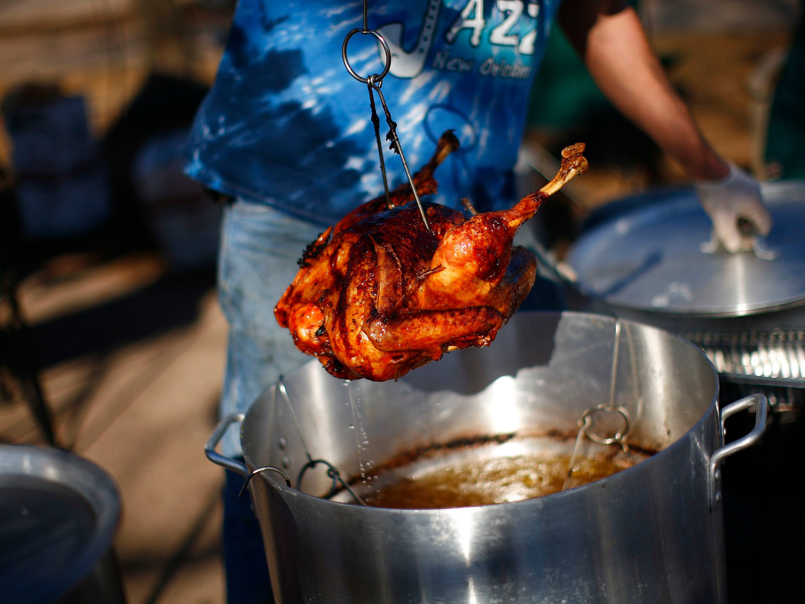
From one end to the other, the pot rim seen at column 529, row 500 is roughly 415 mm.
The width across the white glove works out to 82 mm.
From the image, the width of the metal hanging ring seen at column 384, row 48 is estimated at 59 mm.
Weighing the white glove against the deep fried turkey for camera distance, the nearer is the deep fried turkey.
